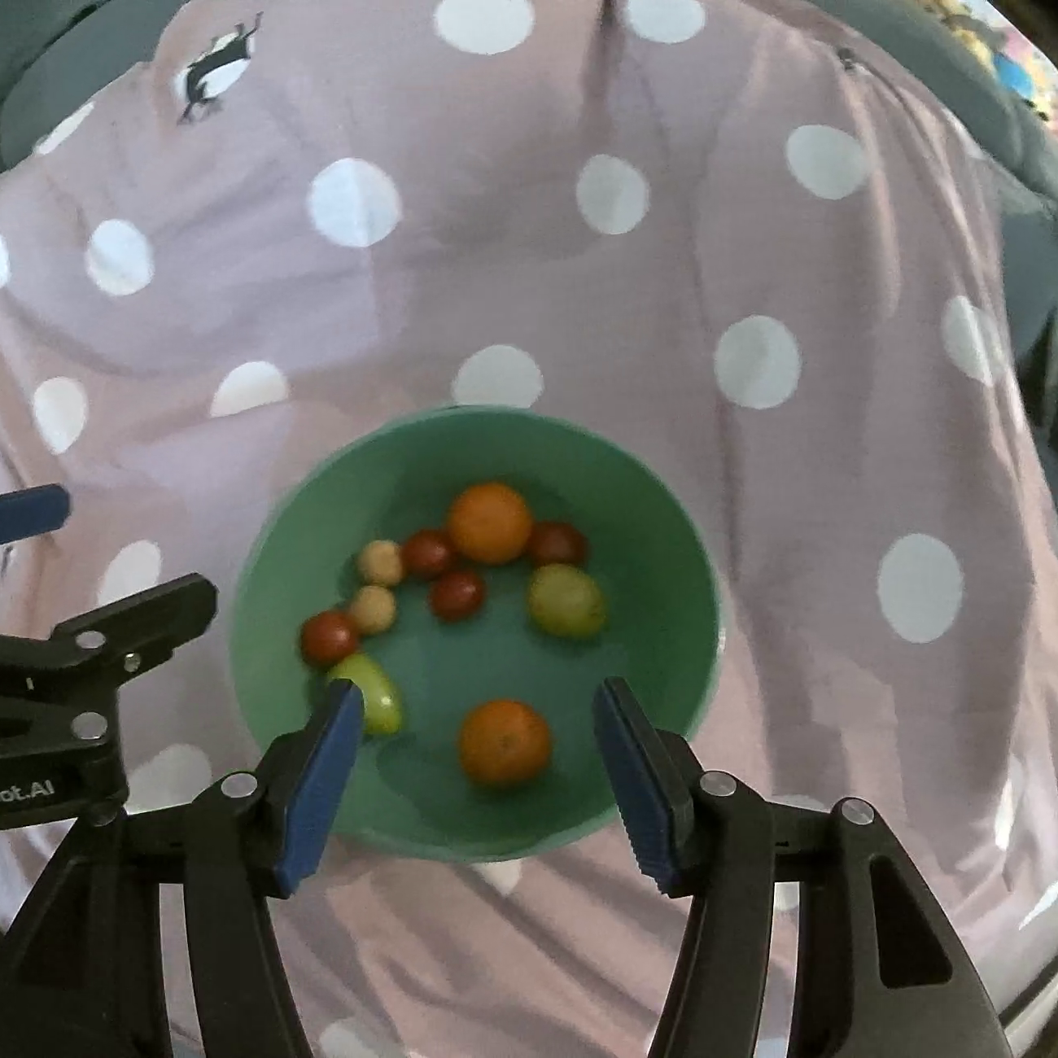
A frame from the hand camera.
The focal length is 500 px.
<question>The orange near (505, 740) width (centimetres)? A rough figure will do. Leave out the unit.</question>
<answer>4</answer>
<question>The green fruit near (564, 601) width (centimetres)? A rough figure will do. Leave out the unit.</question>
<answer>4</answer>
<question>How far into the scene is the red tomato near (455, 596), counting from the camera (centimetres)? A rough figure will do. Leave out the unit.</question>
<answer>26</answer>
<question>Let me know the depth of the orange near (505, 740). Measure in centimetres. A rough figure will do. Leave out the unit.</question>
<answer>20</answer>
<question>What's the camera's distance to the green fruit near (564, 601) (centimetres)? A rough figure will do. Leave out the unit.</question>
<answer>24</answer>
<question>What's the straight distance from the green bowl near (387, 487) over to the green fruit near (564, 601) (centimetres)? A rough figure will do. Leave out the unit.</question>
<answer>11</answer>
